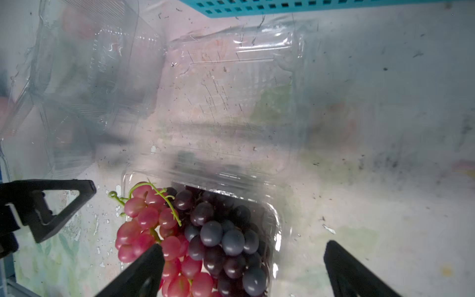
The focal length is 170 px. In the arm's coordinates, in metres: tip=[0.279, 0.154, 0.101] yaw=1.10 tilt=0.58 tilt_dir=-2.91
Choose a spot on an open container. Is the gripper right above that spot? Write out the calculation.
Open container: at (275, 223)
Spot straight below the gripper: (271, 202)
Gap right in the image ≈ 0.004 m
Gap up in the image ≈ -0.021 m
Image right, in the arm's axes = (cos(yaw), sin(yaw)) = (cos(1.10), sin(1.10)) = (0.454, 0.891)
Image up, in the arm's axes = (-sin(yaw), cos(yaw)) = (-0.891, 0.454)
Move = gap right × image right + gap up × image up = 0.004 × (0.454, 0.891) + (-0.021) × (-0.891, 0.454) = (0.021, -0.006) m
Target = tip + move = (0.279, 0.154) + (0.021, -0.006) = (0.300, 0.148) m
Distance to move = √(0.021² + (-0.006)²) = 0.022 m
Lined up (within 0.02 m)? 0.022 ≥ 0.02, so no
